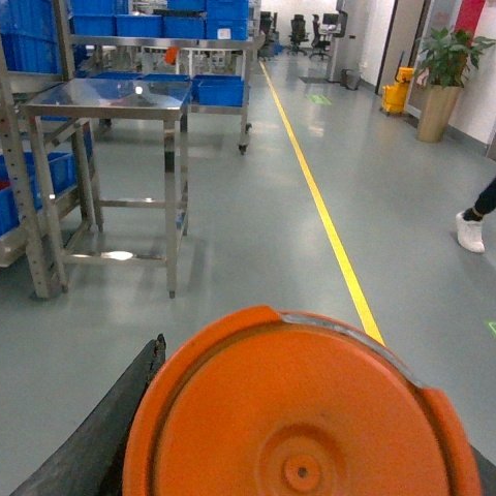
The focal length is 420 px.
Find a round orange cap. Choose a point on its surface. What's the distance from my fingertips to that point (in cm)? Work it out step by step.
Where the fingertips would meet: at (243, 351), depth ≈ 10.1 cm
Round orange cap: at (304, 403), depth ≈ 7.0 cm
Ahead = object depth - fingertip depth = 7.0 - 10.1 = -3.1 cm
Right of the fingertips ≈ 0.7 cm
Down from the fingertips ≈ 0.2 cm
Straight-line distance = √(ahead² + right² + down²) = √((-3.1)² + 0.7² + 0.2²) = 3.2 cm
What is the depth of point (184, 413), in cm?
6.9
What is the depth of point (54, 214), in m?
1.632
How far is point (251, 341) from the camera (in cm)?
7.1
